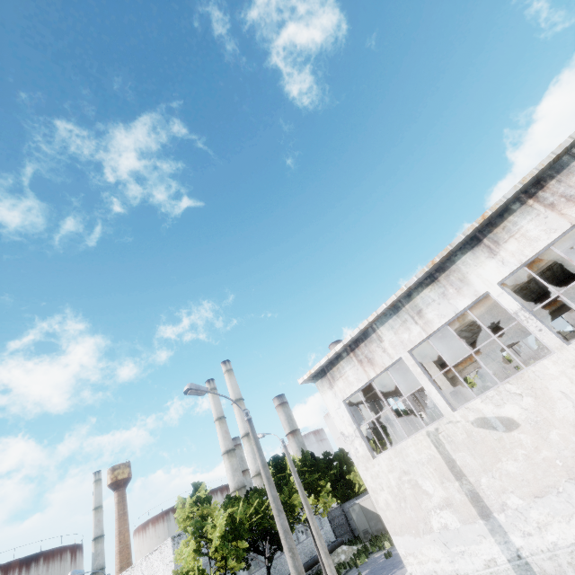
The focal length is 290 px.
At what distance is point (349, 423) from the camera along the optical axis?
13359 mm

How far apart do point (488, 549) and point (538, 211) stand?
11.1 meters

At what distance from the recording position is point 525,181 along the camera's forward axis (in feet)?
31.7

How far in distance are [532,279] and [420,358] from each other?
12.0 metres

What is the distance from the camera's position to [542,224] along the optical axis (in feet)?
31.2

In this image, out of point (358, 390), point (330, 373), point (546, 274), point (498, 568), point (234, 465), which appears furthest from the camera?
point (234, 465)

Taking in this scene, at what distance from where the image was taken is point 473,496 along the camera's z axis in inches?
380

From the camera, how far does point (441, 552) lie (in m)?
10.0

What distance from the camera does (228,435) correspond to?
179ft

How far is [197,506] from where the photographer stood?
22.9m

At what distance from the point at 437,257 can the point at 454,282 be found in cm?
116

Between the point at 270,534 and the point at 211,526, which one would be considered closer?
the point at 211,526

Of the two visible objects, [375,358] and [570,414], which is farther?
[375,358]

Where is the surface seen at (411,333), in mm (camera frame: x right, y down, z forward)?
(5177, 1925, 11961)

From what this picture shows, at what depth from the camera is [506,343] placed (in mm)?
24250

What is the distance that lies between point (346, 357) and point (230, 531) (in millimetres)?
18588

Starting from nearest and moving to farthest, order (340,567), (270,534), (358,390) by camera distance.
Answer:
(358,390) < (270,534) < (340,567)

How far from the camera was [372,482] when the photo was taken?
478 inches

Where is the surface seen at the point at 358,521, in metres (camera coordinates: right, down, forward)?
(7.82, 25.95, 31.88)

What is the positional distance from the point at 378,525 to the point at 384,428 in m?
9.65

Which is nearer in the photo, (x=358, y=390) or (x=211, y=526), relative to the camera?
(x=358, y=390)

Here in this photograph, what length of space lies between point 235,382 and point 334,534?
27871 millimetres

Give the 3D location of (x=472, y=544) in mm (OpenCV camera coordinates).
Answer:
(6086, 8455, 9477)
